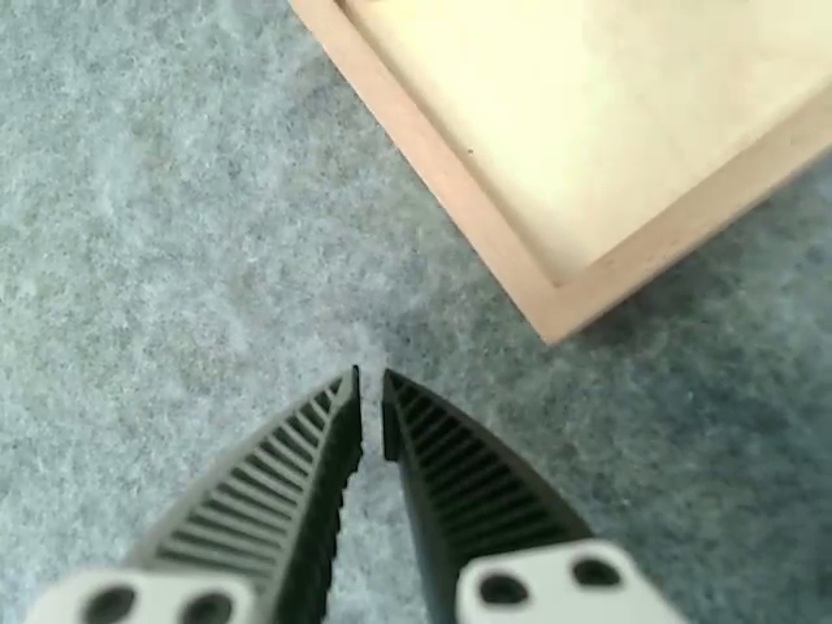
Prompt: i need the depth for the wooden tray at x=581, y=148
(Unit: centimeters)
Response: 11.8 cm

